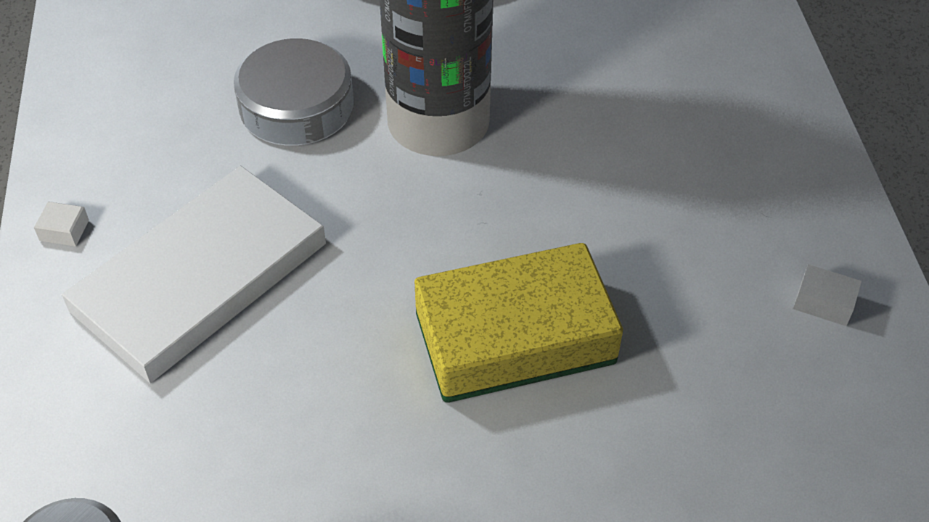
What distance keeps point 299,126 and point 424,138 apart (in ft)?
0.29

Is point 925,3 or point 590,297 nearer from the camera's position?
point 590,297

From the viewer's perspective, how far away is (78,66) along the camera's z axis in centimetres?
91.4

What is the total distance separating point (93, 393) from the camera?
72.9cm

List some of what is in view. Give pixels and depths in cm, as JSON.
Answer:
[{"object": "sponge", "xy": [517, 322], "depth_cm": 72.0}, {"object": "block", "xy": [61, 223], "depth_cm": 79.3}]

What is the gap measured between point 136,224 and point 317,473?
0.24 metres

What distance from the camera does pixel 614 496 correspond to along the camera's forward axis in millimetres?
687

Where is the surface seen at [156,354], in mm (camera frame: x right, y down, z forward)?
(-188, 57, 723)

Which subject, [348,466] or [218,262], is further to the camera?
[218,262]

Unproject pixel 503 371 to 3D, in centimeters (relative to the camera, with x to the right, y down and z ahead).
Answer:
(2.3, 6.7, 71.4)

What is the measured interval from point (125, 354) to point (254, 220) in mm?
125

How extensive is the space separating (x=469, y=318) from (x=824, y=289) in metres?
0.23

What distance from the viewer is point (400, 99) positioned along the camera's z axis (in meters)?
0.83

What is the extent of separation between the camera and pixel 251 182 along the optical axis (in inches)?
31.98

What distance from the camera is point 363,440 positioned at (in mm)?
710

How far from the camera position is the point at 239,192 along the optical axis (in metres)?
0.81

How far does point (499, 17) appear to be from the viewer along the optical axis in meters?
0.95

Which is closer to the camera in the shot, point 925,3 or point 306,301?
point 306,301
